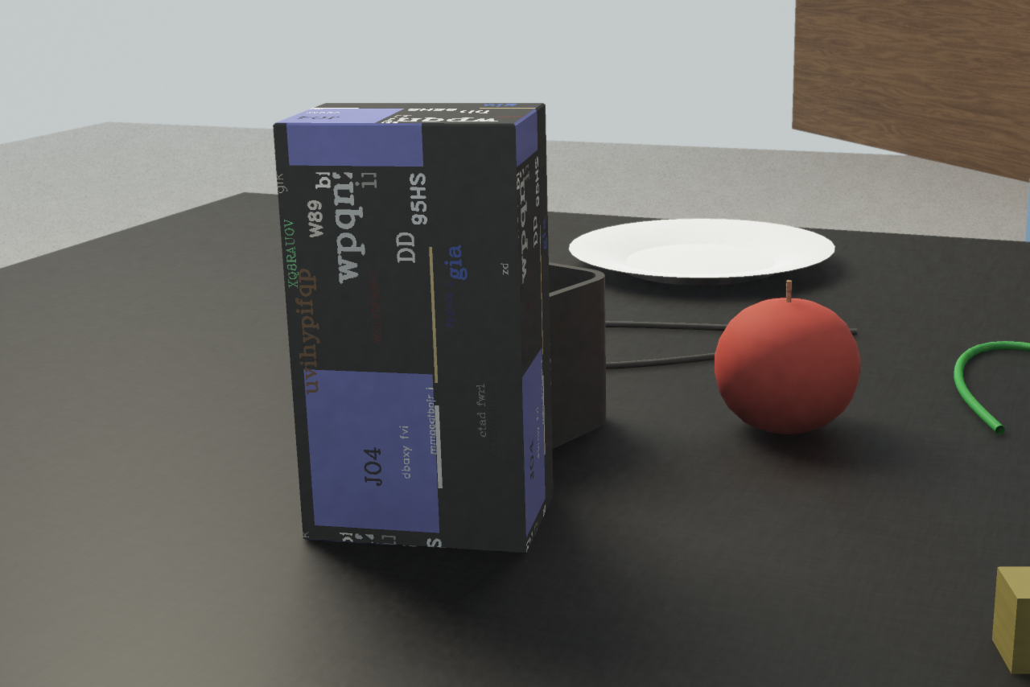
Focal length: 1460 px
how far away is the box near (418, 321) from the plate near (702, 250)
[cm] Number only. 53.1
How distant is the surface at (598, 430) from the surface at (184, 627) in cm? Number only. 25.1
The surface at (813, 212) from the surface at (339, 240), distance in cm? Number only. 394.1
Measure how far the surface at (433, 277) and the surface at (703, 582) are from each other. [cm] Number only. 15.3
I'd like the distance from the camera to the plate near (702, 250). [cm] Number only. 105.4
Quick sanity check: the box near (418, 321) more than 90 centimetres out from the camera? No
